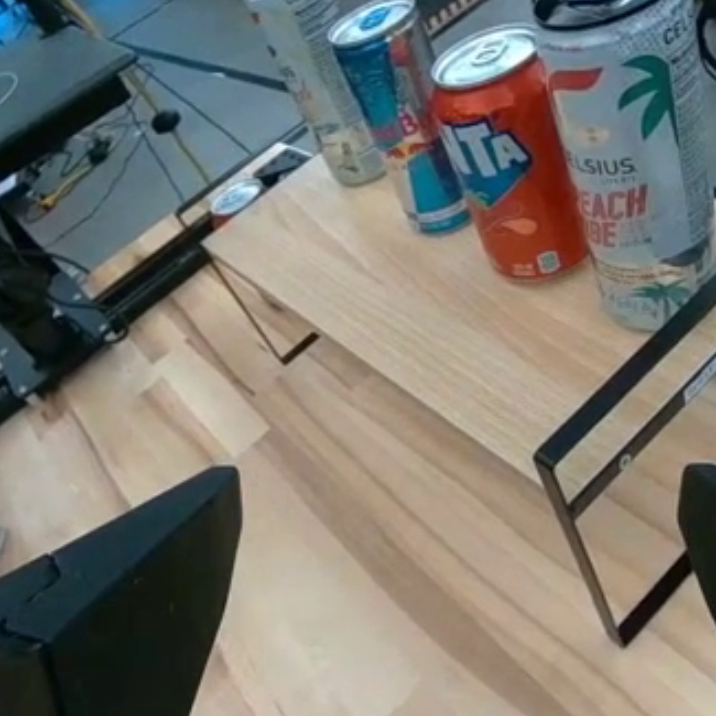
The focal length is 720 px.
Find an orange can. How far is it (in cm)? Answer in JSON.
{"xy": [492, 111], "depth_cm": 32.4}
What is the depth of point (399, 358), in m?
0.401
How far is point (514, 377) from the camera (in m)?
0.359
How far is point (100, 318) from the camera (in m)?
0.816
